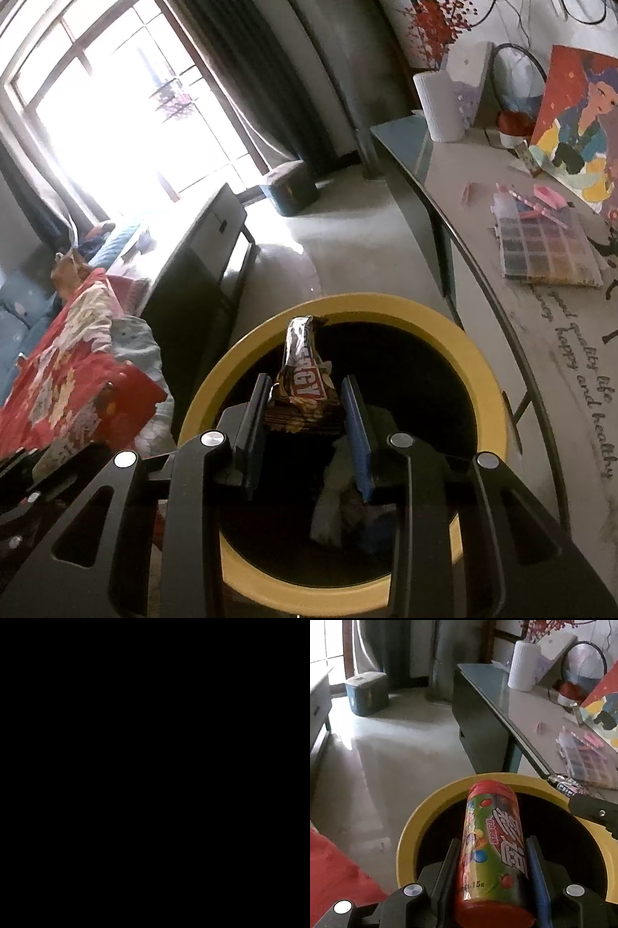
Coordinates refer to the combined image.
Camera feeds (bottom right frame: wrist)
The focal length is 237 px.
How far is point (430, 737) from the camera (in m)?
1.291
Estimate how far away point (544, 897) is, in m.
0.074
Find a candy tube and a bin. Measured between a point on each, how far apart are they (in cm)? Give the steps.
Candy tube: at (492, 853), depth: about 9.2 cm
Bin: at (407, 838), depth: about 24.3 cm
Difference in the image plane: about 9.5 cm
Depth difference = 24.3 - 9.2 = 15.1 cm
Straight-line distance = sqrt(difference in the image plane^2 + depth difference^2) = sqrt(9.5^2 + 15.1^2) = 17.8 cm
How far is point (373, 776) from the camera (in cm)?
102.4
